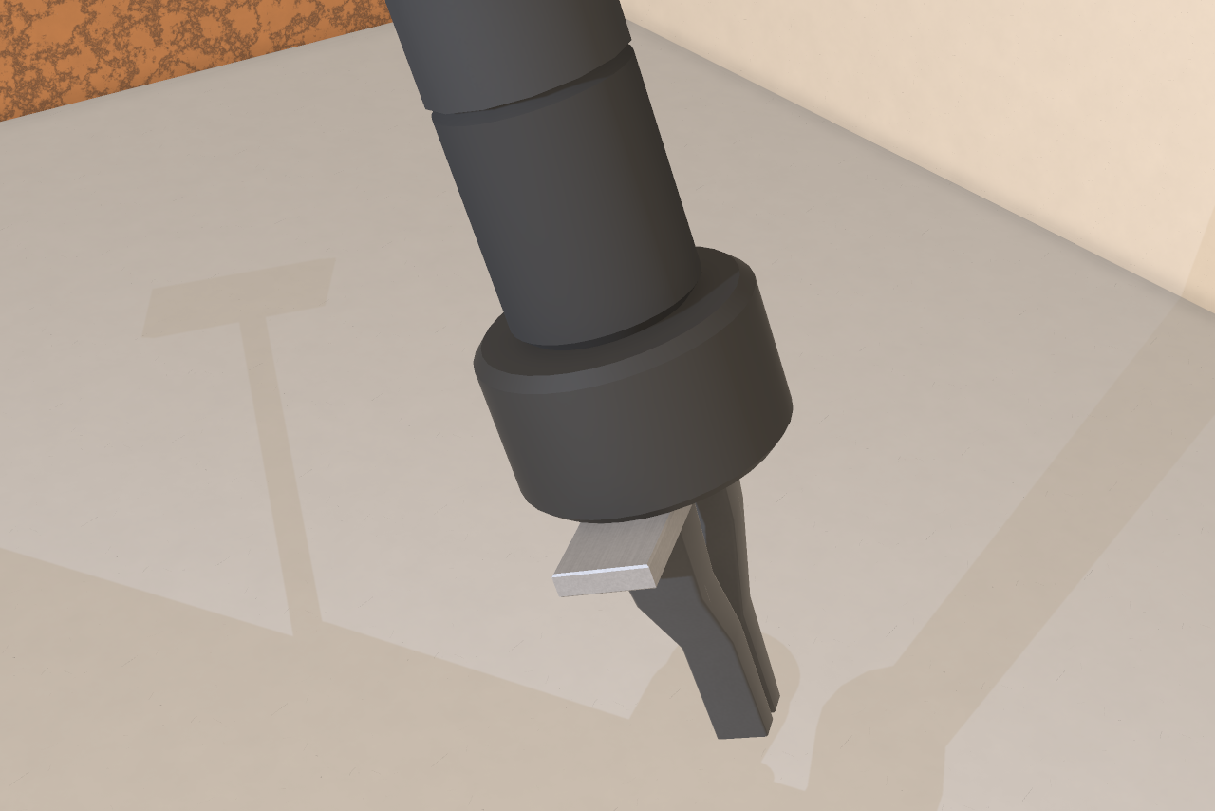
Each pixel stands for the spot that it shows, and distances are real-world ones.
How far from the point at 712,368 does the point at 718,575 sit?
0.076 m

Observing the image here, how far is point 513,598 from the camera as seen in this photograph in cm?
247.8

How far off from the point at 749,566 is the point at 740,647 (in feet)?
7.035

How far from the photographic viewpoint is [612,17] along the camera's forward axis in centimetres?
34.9

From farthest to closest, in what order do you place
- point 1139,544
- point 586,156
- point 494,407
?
1. point 1139,544
2. point 494,407
3. point 586,156

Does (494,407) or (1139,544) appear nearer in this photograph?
(494,407)

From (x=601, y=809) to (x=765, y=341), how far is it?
1.844 metres

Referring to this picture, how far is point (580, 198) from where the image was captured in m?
0.352

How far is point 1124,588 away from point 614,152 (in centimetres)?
231.2

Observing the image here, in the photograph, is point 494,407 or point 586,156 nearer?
point 586,156

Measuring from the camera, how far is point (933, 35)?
349.4cm

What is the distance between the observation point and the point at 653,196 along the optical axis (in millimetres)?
361

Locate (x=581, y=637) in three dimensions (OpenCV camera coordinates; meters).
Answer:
(-0.036, 0.321, 2.411)

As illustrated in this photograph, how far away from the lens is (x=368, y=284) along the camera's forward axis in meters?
3.206

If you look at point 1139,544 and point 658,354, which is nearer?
point 658,354

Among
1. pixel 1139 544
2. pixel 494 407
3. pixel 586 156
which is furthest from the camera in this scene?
pixel 1139 544

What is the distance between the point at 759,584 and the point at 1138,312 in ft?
3.535

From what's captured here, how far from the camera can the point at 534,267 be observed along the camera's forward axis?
36.0cm

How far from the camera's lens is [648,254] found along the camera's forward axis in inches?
14.24

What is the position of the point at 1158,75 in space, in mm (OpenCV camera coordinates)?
(978, -585, 3091)

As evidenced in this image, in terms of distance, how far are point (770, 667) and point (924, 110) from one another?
10.760ft

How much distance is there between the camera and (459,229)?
133.35 inches

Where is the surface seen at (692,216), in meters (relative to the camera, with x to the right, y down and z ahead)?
(0.168, -0.373, 3.444)
